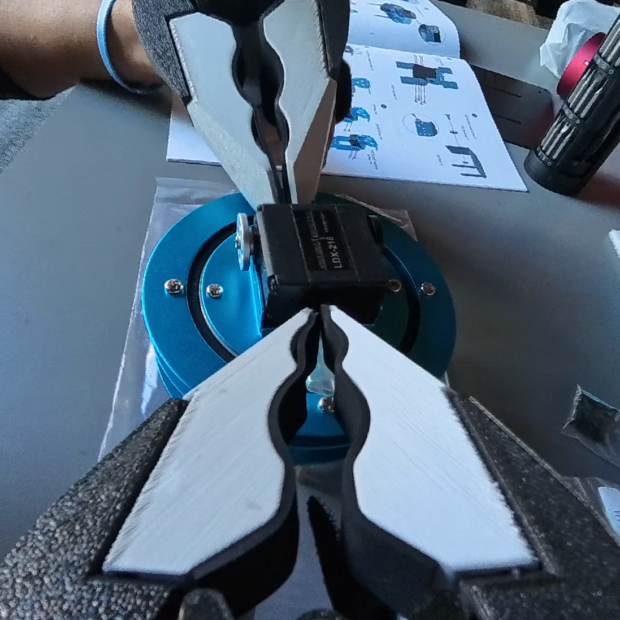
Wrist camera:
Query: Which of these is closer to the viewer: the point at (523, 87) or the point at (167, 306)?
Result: The point at (167, 306)
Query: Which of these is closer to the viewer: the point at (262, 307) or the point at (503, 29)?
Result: The point at (262, 307)
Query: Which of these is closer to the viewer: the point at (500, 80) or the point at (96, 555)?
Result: The point at (96, 555)
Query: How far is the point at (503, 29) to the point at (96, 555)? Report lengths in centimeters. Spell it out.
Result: Seventy centimetres
